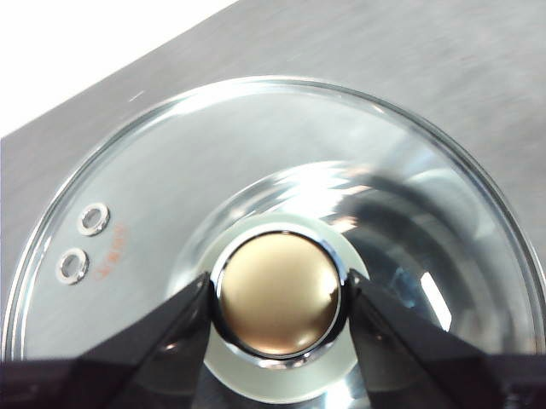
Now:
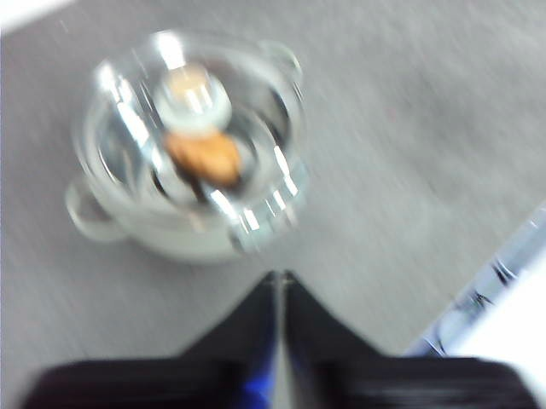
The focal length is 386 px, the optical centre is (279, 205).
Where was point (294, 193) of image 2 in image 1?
out of view
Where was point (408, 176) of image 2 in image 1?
out of view
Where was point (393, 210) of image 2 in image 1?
out of view
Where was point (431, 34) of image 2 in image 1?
out of view
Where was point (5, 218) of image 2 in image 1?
hidden
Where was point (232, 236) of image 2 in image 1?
out of view
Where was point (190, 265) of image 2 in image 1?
out of view
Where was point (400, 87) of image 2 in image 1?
out of view
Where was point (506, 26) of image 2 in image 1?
out of view
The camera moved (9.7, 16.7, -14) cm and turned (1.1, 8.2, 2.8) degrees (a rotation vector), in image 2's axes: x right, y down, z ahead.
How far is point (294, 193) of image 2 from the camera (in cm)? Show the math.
In image 1: out of view, so can't triangulate
Depth by eye ≈ 40.7 cm
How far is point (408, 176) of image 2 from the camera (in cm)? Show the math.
In image 1: out of view, so can't triangulate
Depth by eye ≈ 55.8 cm
